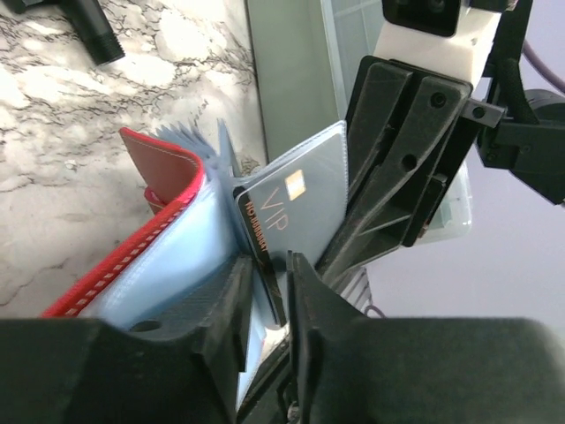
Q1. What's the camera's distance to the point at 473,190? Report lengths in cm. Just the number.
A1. 62.4

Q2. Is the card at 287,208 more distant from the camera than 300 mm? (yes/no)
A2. No.

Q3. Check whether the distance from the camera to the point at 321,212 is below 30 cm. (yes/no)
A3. Yes.

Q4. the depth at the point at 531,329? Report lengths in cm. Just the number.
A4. 3.4

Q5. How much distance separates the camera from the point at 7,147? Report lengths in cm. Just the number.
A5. 18.2

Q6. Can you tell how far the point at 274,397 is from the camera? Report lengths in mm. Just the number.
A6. 371

